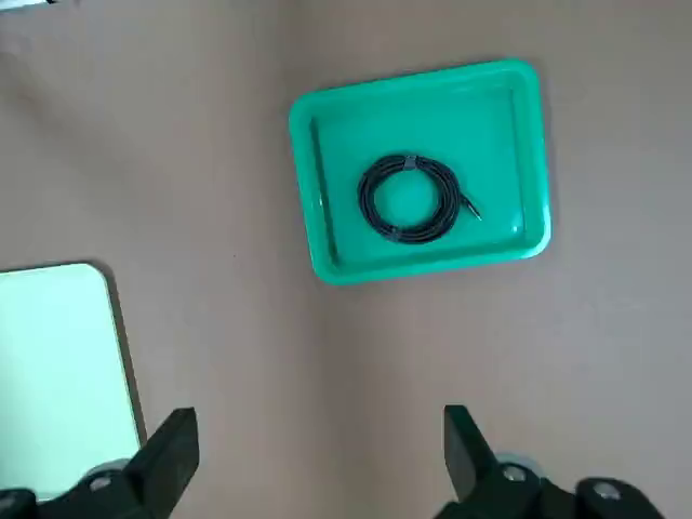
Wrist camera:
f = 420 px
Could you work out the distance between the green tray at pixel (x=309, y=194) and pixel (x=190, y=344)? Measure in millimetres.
~299 mm
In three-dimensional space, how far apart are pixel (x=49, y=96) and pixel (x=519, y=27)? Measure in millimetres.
~673 mm
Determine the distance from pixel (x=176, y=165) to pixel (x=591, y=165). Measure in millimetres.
~592 mm
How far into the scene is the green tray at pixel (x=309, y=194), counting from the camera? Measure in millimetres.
~583 mm
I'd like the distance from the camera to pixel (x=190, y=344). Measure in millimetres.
~647 mm
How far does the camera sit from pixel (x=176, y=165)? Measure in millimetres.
~610 mm
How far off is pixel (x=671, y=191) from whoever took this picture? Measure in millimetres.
~581 mm
